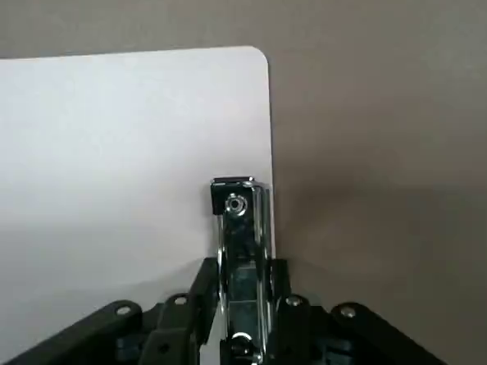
the metal clip at (242,237) lateral displacement relative to the gripper: 0.1 cm to the left.
in-hand camera vertical offset from the gripper axis to the metal clip at (242,237): 2.3 cm up.
